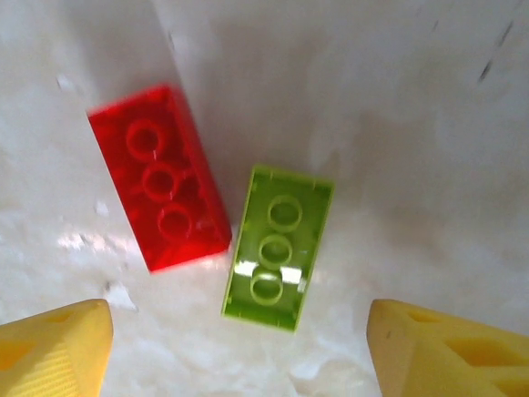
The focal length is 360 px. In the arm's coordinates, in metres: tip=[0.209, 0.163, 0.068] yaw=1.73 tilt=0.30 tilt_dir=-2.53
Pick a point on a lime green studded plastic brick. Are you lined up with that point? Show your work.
Lime green studded plastic brick: at (287, 203)
Going straight down, the gripper lands at: (255, 248)
Error right in the image ≈ 0.012 m
Error up in the image ≈ 0.018 m
Image right, in the arm's axes = (cos(yaw), sin(yaw)) = (cos(1.73), sin(1.73)) = (-0.159, 0.987)
Image up, in the arm's axes = (-sin(yaw), cos(yaw)) = (-0.987, -0.159)
Move = error right × image right + error up × image up = 0.012 × (-0.159, 0.987) + 0.018 × (-0.987, -0.159) = (-0.020, 0.009) m
Goal = tip + move = (0.209, 0.163) + (-0.020, 0.009) = (0.189, 0.172) m
Length of the move = √((-0.020)² + 0.009²) = 0.022 m
Lined up (within 0.02 m)? 0.022 ≥ 0.02, so no
